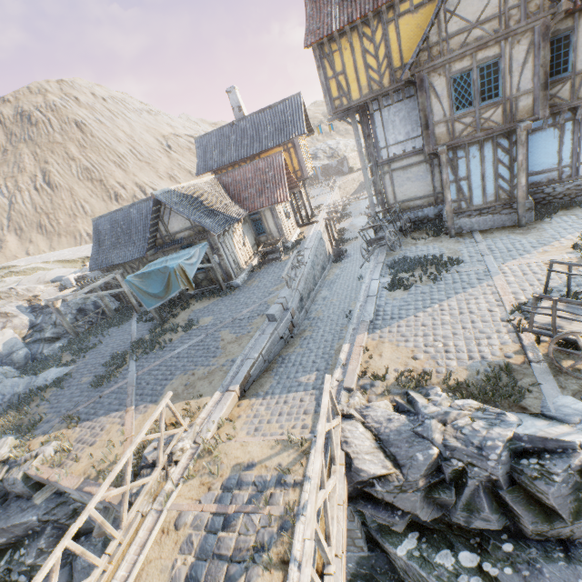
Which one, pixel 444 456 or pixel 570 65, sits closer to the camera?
pixel 444 456

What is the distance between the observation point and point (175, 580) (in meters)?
4.90

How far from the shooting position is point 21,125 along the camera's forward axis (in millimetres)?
75500

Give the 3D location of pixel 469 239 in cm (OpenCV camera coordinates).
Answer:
(798, -230, 1300)

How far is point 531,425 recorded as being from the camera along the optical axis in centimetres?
524

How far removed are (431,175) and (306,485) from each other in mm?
15362

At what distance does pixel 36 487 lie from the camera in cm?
895

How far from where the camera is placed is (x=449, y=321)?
8586 mm

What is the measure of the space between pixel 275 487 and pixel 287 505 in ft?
1.97

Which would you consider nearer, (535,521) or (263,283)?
(535,521)

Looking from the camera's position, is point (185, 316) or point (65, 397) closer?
point (65, 397)

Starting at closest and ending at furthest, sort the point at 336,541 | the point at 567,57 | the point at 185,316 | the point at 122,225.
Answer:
the point at 336,541
the point at 567,57
the point at 185,316
the point at 122,225

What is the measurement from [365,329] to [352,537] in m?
5.33

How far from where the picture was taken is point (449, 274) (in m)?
10.9

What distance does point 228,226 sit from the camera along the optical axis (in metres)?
17.4

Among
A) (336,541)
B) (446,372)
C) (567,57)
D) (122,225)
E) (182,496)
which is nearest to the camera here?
(336,541)

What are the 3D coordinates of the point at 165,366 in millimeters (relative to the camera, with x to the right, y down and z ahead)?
(-5052, 3068, 11758)

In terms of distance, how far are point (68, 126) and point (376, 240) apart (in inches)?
3766

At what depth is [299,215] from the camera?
26.2 metres

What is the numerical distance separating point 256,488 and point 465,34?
15.7 m

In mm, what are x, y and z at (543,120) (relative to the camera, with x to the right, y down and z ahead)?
(10305, -6963, 11883)

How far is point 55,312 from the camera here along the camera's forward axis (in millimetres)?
17609

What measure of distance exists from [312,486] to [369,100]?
52.3 feet
